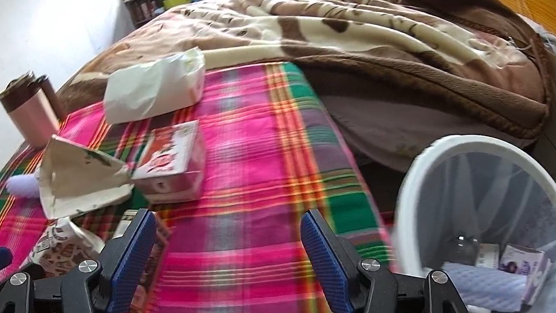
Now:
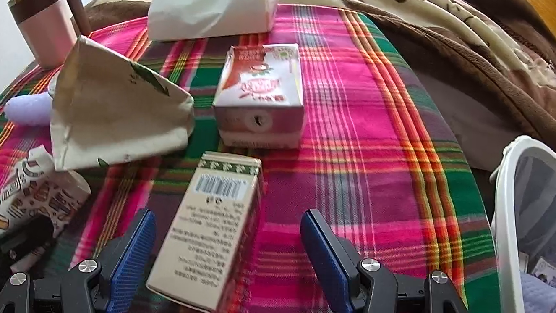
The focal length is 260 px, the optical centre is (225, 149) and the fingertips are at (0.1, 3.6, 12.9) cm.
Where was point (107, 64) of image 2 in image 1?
[70, 152]
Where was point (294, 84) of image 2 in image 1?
[184, 155]
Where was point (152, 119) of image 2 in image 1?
[103, 185]
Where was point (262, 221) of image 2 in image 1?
[168, 252]
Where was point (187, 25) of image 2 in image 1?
[132, 110]
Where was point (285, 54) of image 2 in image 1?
[186, 131]
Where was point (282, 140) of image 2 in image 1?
[183, 196]
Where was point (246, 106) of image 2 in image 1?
[150, 177]
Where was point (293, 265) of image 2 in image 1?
[186, 279]
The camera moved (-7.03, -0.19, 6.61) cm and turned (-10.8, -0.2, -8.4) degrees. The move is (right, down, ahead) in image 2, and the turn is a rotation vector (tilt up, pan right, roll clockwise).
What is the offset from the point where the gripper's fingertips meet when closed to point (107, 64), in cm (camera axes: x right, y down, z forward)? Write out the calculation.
In image 1: (70, 152)
Lens distortion: too large to triangulate
Depth by eye: about 13.6 cm
Right of the camera: about -6.9 cm
Down from the camera: about -5.0 cm
From the fingertips = (right, down, depth) - fingertips = (-6.9, -5.0, 13.6) - (0.1, 3.6, 12.9) = (-7.0, -8.6, 0.7) cm
Between the fingers? no
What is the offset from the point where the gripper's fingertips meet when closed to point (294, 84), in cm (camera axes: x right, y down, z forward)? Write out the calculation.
In image 1: (184, 155)
Lens distortion: small
Without the rotation = (184, 155) rotated by (10.8, 0.2, 8.4) degrees = (187, 100)
Parallax in x = 187 - 294 = -107 px
Pixels from centre = 187 - 225 = -38 px
Depth = (focal length * move right - pixels from centre * move ahead) / parallax = (260 * (-7.03) - (-38) * 6.61) / (-107) = (-1827.8 - (-251.18)) / (-107) = -1576.62 / (-107) = 14.7 cm
Right of the camera: about 4.2 cm
Down from the camera: about -3.9 cm
From the fingertips = (right, down, depth) - fingertips = (4.2, -3.9, 14.7) - (0.1, 3.6, 12.9) = (4.1, -7.5, 1.8) cm
Between the fingers? no
